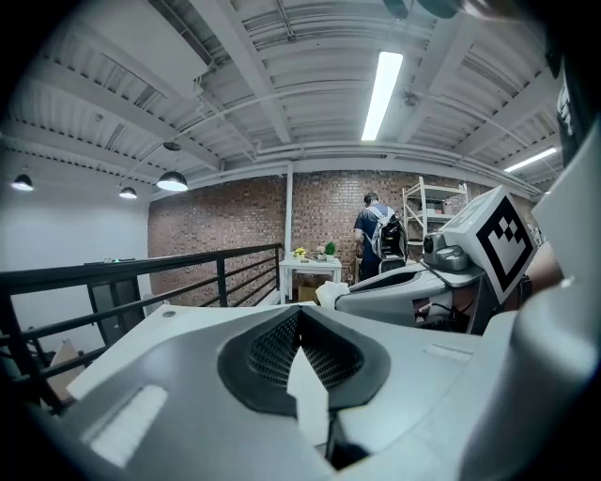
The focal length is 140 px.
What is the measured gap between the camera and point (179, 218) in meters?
3.282

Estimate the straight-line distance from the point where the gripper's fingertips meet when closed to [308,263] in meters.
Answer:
1.780

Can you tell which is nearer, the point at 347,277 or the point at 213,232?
the point at 347,277

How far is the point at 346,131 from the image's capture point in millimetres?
2199

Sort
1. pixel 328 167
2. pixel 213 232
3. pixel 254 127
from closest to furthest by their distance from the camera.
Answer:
pixel 254 127 → pixel 328 167 → pixel 213 232

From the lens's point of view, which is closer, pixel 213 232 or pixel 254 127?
pixel 254 127

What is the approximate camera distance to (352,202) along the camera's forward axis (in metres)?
2.520

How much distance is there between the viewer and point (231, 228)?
9.711ft

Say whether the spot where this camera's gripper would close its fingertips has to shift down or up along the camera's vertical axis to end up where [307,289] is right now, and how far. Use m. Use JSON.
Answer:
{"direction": "down", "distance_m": 0.754}

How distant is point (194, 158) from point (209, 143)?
0.432m

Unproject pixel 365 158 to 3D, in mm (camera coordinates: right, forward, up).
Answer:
(1234, 2459, 1617)

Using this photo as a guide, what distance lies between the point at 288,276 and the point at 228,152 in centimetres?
300.1

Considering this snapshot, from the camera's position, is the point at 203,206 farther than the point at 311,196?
Yes

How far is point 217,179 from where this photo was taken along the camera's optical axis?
300.3cm

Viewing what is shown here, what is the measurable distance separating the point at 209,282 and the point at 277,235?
5.981ft

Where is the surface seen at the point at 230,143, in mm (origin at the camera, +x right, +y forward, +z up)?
(-1490, 2382, 1972)

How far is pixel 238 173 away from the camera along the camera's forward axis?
113.75 inches

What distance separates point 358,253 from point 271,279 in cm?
159.3

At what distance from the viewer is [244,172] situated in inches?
112.33

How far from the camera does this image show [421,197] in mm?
2244

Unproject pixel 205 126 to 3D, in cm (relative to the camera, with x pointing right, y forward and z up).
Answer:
(-169.4, 175.9, 195.6)

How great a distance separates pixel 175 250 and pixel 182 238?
0.540 meters

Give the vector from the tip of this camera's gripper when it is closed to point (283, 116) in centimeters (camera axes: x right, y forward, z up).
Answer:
(-30.8, 157.9, 185.7)

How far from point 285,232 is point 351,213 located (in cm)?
126.2

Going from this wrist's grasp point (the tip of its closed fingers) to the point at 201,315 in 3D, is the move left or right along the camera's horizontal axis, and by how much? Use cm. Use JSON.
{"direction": "left", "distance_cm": 46.6}

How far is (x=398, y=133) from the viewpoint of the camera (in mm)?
1813

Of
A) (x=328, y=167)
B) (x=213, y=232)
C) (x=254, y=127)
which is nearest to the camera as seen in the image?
(x=254, y=127)
